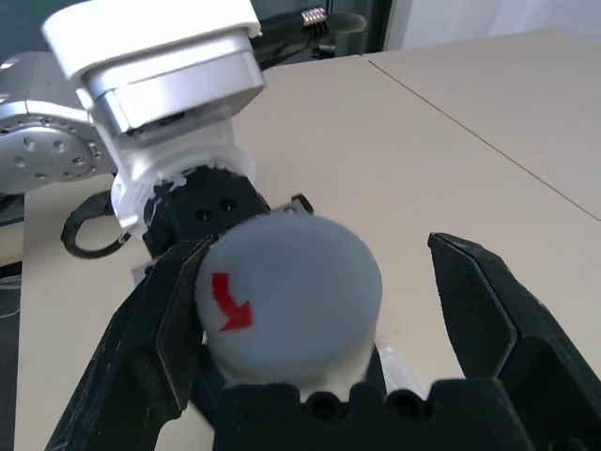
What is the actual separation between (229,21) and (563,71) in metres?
0.920

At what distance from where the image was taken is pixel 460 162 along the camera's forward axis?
508 mm

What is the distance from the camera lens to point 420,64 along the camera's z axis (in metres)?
0.775

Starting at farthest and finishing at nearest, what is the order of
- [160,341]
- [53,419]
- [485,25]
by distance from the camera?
[485,25]
[53,419]
[160,341]

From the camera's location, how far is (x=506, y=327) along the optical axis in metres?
0.080

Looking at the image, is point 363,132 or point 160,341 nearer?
point 160,341

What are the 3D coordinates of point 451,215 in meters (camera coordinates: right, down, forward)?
(0.180, -0.011, 0.426)

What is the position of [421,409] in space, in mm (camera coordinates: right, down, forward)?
(21, 30, 60)

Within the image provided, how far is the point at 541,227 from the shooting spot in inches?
16.36

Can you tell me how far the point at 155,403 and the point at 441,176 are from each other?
1.541 feet

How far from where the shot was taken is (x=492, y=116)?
60.8 cm

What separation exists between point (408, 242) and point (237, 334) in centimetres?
32.7

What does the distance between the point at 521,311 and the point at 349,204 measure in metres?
0.356

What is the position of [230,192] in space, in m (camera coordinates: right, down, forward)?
(-0.027, -0.014, 0.158)

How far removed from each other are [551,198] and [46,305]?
56.0 cm

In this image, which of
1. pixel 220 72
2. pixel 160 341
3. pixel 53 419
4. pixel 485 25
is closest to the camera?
pixel 160 341

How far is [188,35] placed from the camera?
10.8 centimetres

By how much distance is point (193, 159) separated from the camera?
0.521ft

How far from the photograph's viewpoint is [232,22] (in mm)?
111

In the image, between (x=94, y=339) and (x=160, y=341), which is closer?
(x=160, y=341)

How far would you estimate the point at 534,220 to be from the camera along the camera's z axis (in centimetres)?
42.4

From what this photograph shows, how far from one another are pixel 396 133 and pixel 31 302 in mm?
495

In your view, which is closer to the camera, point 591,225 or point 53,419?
point 53,419
